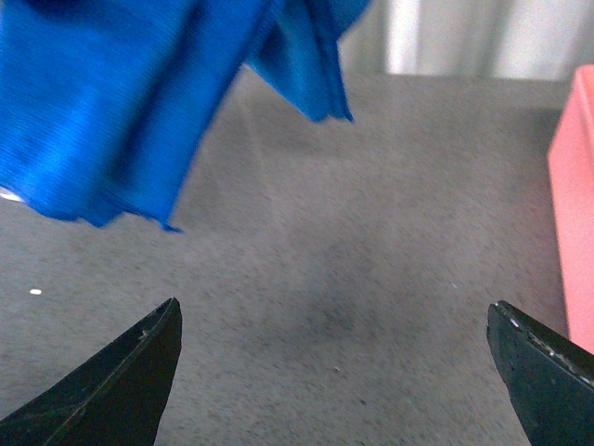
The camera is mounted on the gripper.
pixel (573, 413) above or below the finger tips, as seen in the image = below
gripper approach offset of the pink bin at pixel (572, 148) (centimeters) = 26.3
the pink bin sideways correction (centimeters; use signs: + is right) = +25.2
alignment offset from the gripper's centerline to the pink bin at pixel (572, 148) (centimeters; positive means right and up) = [+25.2, -3.9]
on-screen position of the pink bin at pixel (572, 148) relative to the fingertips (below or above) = above
